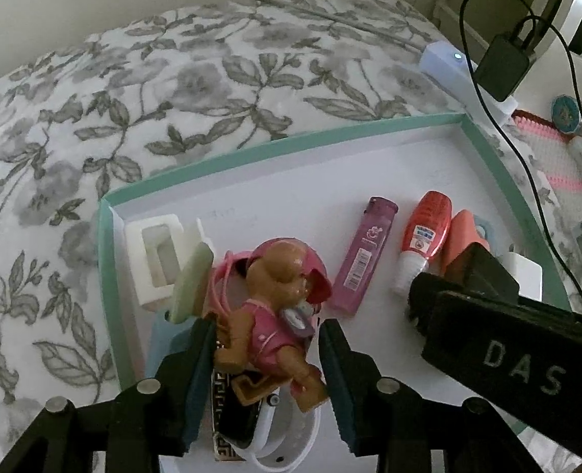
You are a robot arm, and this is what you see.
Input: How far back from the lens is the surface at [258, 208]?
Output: about 7.8 inches
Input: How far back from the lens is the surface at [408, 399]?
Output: about 2.7 inches
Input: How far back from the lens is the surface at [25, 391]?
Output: about 5.4 inches
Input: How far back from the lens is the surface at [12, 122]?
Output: about 9.2 inches
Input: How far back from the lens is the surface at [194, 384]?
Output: about 3.1 inches
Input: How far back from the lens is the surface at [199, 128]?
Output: about 9.0 inches
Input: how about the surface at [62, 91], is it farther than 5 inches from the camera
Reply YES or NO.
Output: YES
